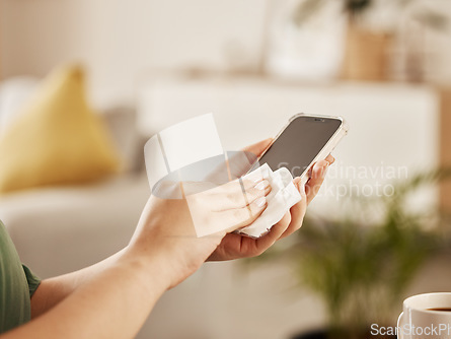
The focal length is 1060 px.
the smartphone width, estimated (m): 0.06
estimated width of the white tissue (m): 0.08
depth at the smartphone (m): 1.30
